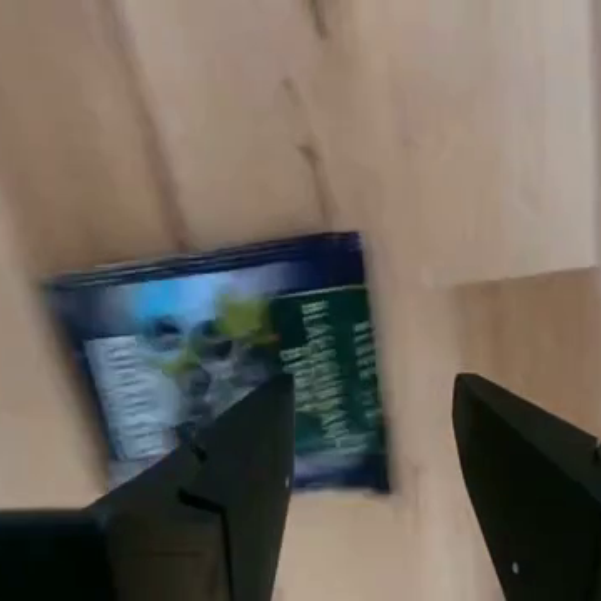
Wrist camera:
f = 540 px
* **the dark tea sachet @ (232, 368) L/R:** left
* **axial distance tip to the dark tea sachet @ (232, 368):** 2.1 cm
